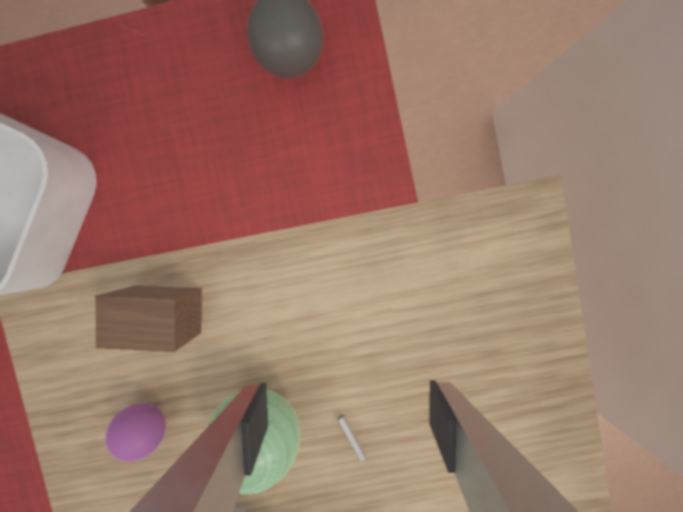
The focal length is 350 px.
### Depth reading at the block at [147, 318] (cm)?
23.6

### Do you need to move left to be aligned with the ball at [135, 432]?
yes

### Where is point [36, 282] relative to my fingertips, in my own frame (cm)? Positive means right and down and forward.
[-23.0, -0.9, 14.6]

### The gripper should point straight at the driver bit. How far must it move in each in-plane direction (cm)? Use signs: + is right and down.
[0.4, 11.6]

### Aligning with the ball at [284, 36]. Lateral correction? Vertical correction (cm)? Use signs: + is right and down.
[-3.8, -16.8]

### The block at [147, 318]: left or right of the hand?
left

